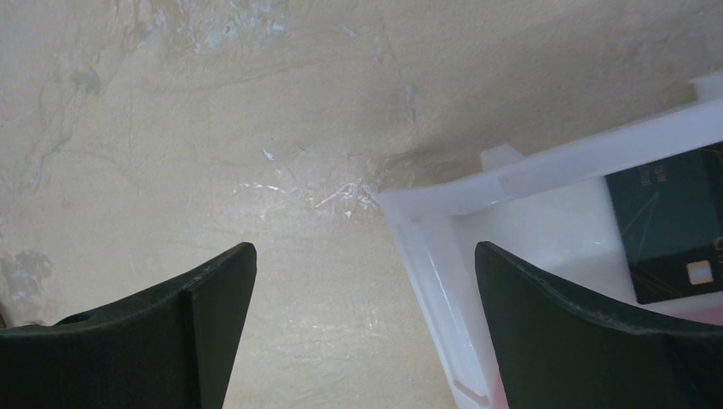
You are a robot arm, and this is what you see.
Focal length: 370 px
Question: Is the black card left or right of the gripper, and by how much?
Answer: 0.139m right

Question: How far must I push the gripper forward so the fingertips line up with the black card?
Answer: Roughly 0.030m

